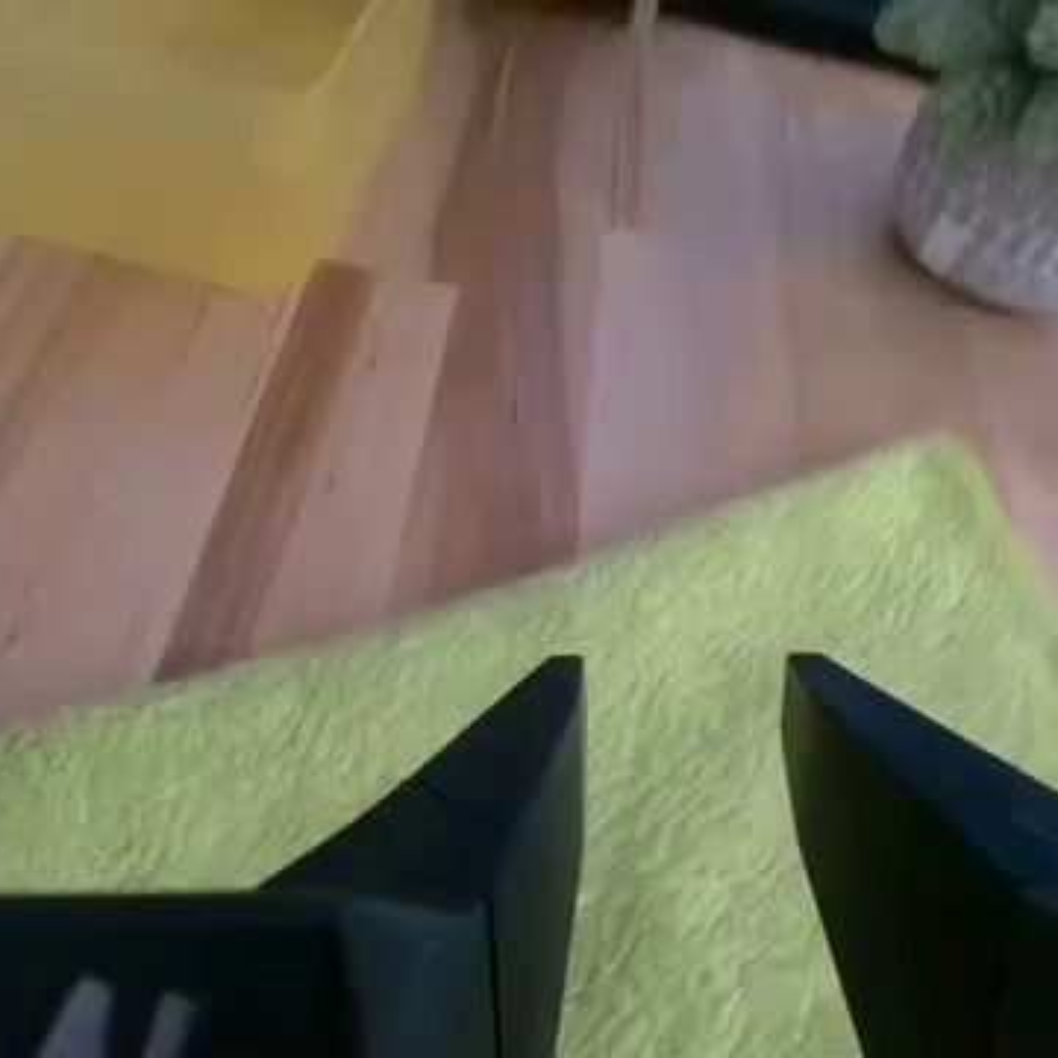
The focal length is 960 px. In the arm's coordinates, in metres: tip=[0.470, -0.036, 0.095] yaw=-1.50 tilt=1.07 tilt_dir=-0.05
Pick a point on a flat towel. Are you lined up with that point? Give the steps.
Flat towel: at (683, 747)
Where the gripper would land if it went straight down: (536, 951)
Gap right in the image ~ 0.031 m
Gap up in the image ~ 0.046 m
Image right, in the arm's axes = (cos(yaw), sin(yaw)) = (cos(-1.50), sin(-1.50)) = (0.071, -0.997)
Image up, in the arm's axes = (-sin(yaw), cos(yaw)) = (0.997, 0.071)
Move = gap right * image right + gap up * image up = 0.031 * (0.071, -0.997) + 0.046 * (0.997, 0.071) = (0.048, -0.028) m
Goal = tip + move = (0.470, -0.036) + (0.048, -0.028) = (0.518, -0.064) m
Distance to move = sqrt(0.048**2 + (-0.028)**2) = 0.056 m
Lined up (within 0.02 m)? 0.056 >= 0.02, so no
